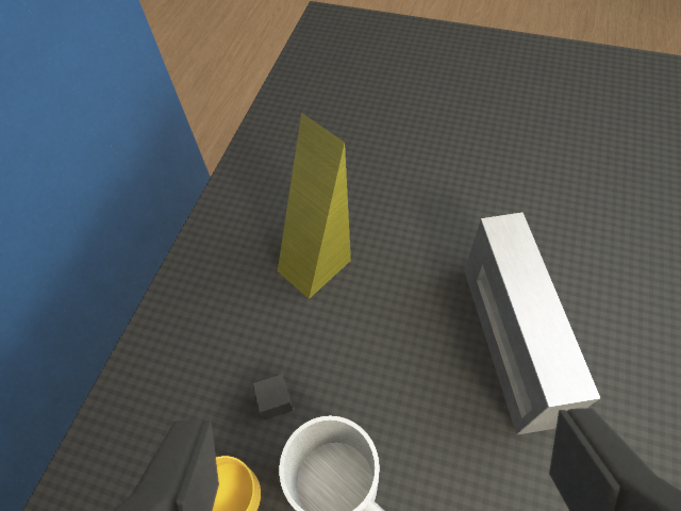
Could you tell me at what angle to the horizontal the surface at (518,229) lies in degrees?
0 deg

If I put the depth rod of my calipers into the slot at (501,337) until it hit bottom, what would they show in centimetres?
0.5 cm

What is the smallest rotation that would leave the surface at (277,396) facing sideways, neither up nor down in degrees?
90 deg

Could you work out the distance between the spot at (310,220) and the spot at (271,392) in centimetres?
15.2 cm

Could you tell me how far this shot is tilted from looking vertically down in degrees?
31 deg

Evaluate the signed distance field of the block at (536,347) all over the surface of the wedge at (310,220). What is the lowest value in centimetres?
11.6 cm

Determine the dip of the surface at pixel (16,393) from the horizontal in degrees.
90 deg

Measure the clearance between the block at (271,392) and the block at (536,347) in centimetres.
18.7 cm

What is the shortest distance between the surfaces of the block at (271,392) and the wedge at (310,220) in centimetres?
8.7 cm

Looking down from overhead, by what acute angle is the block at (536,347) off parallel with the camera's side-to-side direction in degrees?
81 deg

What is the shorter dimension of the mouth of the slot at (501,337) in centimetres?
3.0 cm

